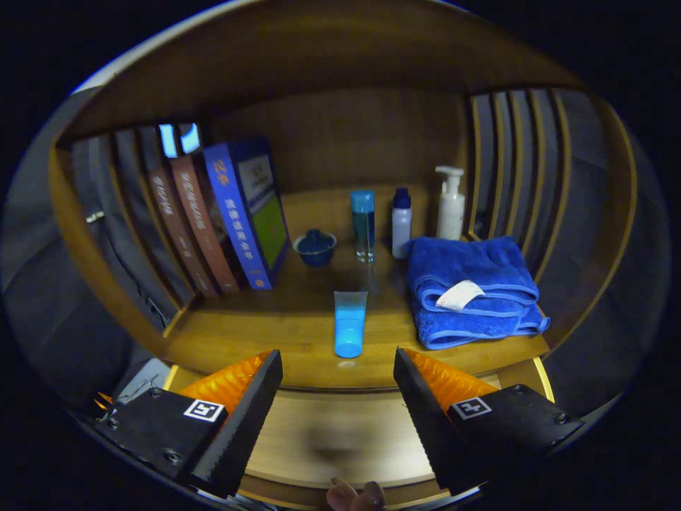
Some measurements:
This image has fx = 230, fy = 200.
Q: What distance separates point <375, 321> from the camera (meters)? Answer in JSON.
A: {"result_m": 0.289}
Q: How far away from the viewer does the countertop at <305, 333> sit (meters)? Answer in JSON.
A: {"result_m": 0.282}
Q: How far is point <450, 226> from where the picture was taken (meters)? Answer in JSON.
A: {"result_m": 0.362}
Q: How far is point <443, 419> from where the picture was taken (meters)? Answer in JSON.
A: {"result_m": 0.060}
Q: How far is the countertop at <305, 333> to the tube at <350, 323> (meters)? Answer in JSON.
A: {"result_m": 0.061}
